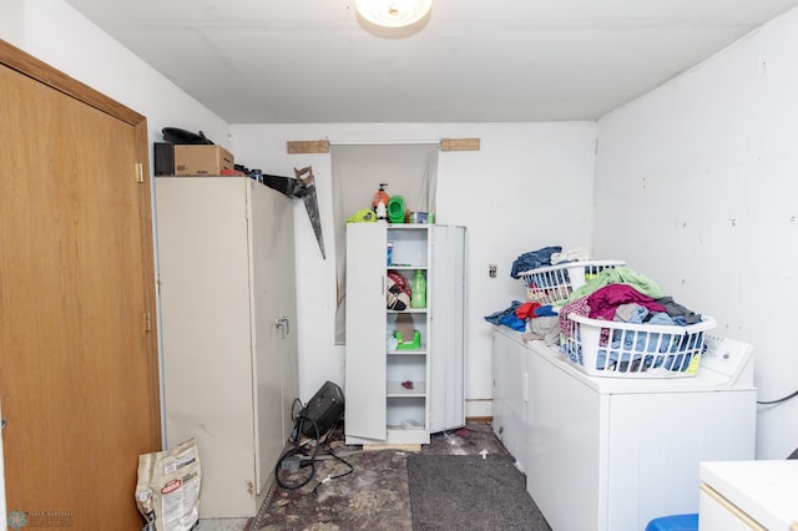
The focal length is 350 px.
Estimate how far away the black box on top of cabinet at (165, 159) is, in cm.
184.4
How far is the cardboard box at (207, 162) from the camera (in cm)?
184.0
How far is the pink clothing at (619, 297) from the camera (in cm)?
146.0
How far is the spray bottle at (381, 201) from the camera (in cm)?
270.9
